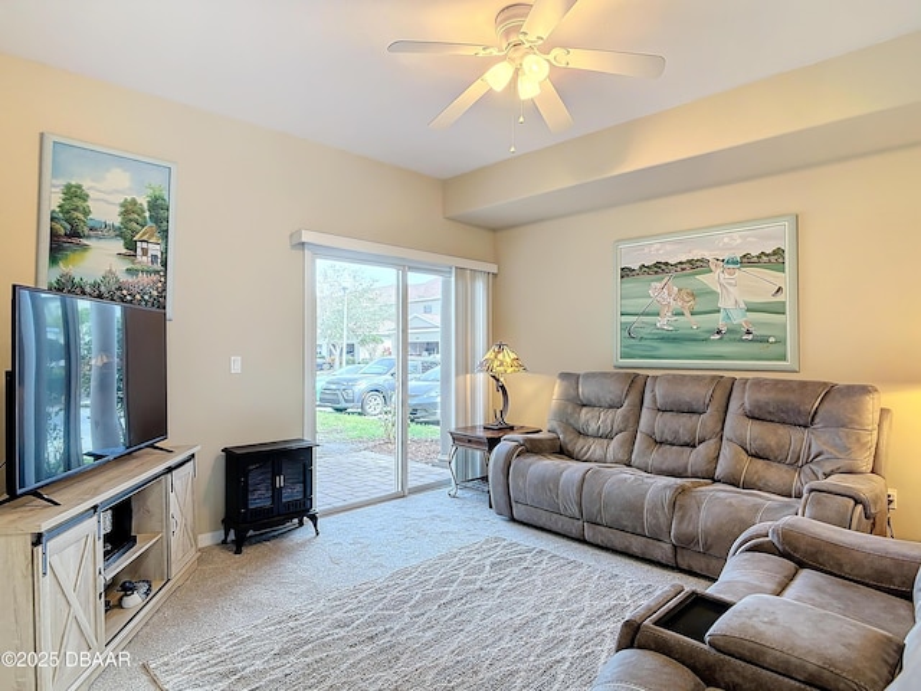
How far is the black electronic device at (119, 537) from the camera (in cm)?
273.0
